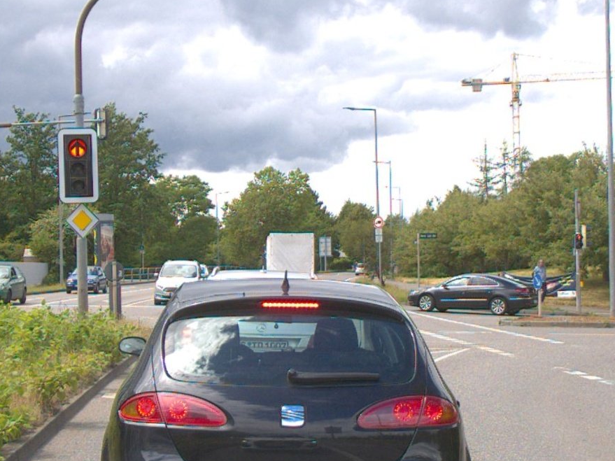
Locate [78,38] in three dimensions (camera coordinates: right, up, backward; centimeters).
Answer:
(-378, 300, -1850)

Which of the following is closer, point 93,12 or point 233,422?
point 233,422

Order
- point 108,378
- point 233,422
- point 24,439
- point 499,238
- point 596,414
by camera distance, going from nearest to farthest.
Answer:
point 233,422, point 24,439, point 596,414, point 108,378, point 499,238

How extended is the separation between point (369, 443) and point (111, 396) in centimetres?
879

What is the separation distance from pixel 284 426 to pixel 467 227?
75.8 meters

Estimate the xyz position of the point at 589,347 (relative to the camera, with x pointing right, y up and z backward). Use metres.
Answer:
(5.50, -2.18, -22.29)

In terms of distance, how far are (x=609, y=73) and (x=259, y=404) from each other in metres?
28.7

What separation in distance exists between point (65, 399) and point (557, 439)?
4646mm

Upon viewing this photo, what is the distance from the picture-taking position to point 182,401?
4.86m

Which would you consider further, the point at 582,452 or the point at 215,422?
the point at 582,452

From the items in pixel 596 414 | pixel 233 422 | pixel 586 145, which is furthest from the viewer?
pixel 586 145

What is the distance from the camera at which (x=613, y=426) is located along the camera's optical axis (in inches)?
443

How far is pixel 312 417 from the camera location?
4.71 m

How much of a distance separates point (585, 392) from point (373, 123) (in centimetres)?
5320

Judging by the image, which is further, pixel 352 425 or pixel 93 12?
pixel 93 12

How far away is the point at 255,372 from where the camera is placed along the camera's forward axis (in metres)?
5.31

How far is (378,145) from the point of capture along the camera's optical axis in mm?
67065

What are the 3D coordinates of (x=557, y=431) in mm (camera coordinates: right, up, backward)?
(2385, -1839, -10879)

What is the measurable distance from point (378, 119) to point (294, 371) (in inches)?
2452

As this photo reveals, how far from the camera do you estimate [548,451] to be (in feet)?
32.6

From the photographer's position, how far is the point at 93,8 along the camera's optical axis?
60.5ft

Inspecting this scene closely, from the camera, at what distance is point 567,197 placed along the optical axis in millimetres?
47848

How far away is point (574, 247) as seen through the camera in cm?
4761
